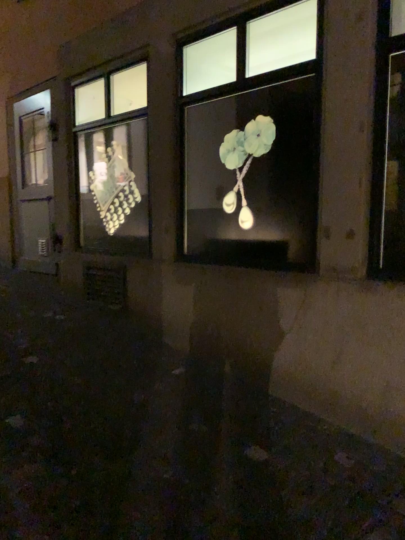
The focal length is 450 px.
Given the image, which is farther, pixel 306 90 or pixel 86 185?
pixel 86 185

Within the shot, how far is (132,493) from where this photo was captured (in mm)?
1866

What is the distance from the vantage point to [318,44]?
2.49m

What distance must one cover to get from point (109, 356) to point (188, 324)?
23.7 inches

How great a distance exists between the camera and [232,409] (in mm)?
2600

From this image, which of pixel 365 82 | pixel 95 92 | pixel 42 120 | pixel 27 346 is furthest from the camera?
pixel 42 120

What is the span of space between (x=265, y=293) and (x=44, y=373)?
4.96ft

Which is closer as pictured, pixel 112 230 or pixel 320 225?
pixel 320 225

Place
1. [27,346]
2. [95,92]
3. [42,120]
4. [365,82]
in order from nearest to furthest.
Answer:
[365,82], [27,346], [95,92], [42,120]

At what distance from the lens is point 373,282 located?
91.6 inches

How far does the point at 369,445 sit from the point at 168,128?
2481 mm

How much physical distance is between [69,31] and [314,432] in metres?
4.00

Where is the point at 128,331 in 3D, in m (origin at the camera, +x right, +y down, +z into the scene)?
(-0.61, 0.56, 3.72)

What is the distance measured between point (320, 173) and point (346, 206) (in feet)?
0.80

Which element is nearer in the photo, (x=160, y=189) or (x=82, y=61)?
(x=160, y=189)

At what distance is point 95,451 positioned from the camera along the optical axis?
2119 millimetres

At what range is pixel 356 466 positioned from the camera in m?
2.17

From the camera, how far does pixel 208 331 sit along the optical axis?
314 centimetres

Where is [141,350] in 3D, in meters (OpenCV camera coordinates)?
(-0.45, 0.65, 3.36)

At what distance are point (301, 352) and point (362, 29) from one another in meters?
1.78

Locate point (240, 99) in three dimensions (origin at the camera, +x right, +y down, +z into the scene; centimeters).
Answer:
(27, -113, 307)

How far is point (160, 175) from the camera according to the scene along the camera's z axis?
3.46 metres

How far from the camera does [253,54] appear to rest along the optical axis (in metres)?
2.83
